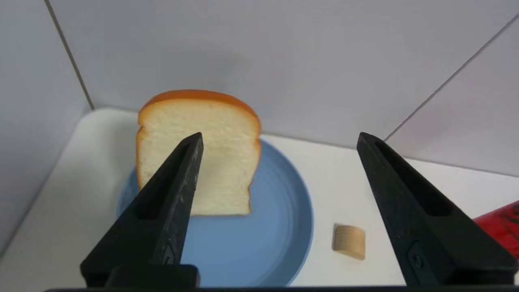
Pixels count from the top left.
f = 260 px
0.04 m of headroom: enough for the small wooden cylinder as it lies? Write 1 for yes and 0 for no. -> 1
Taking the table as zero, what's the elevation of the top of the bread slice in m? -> approx. 0.139 m
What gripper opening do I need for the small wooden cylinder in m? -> approx. 0.035 m
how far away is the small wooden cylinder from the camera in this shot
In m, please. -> approx. 0.293 m
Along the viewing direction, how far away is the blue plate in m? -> approx. 0.282 m
